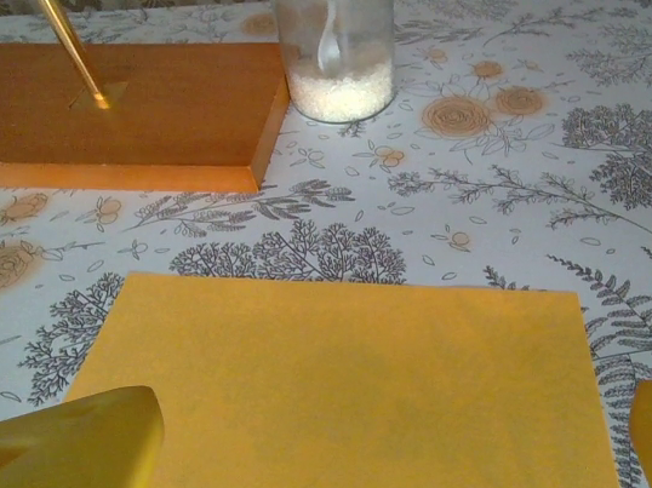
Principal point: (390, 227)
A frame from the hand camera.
Question: Compute the offset of the small jar from the fingertips (where they meet when closed) in the camera frame, x right, y down, z forward, in centimeters.
Answer: (-3.2, -13.3, 14.6)

